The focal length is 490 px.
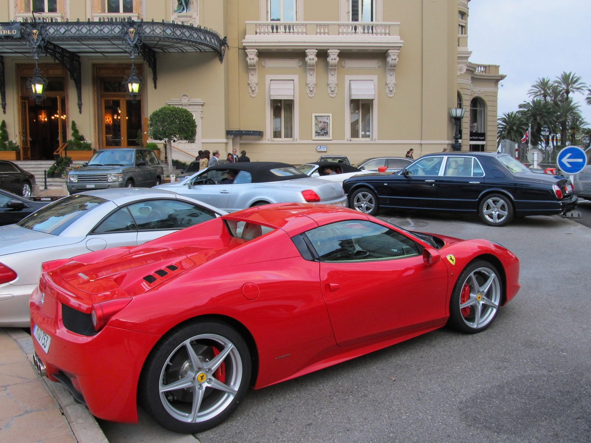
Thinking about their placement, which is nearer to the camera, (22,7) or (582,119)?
(22,7)

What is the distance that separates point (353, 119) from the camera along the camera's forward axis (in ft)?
88.8

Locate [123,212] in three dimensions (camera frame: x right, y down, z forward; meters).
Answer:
(-1.96, -0.10, 5.60)

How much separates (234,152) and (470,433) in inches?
782

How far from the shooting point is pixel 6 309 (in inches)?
177

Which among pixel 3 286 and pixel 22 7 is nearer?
pixel 3 286

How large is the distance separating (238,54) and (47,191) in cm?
1223

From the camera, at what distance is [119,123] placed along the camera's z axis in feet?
84.6

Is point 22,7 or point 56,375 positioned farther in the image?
point 22,7

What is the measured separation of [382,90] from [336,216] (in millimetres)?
24126

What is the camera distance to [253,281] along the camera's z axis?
10.7ft

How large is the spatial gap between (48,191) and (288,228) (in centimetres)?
1934

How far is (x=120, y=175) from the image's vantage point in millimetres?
14857

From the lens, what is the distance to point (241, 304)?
314 centimetres

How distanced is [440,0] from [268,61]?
9.80 m

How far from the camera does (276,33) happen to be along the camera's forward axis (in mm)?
25875

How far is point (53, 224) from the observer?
17.7 ft

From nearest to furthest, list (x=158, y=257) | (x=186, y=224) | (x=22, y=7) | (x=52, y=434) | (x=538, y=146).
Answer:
(x=52, y=434), (x=158, y=257), (x=186, y=224), (x=22, y=7), (x=538, y=146)

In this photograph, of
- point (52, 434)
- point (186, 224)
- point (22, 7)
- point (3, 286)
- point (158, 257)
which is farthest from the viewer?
point (22, 7)

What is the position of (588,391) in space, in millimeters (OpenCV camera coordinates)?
(2105, 1221, 3536)

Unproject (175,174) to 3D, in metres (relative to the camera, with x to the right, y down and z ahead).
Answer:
(-5.36, -2.11, 22.03)

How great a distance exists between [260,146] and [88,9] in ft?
35.2

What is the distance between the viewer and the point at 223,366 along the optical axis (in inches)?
126
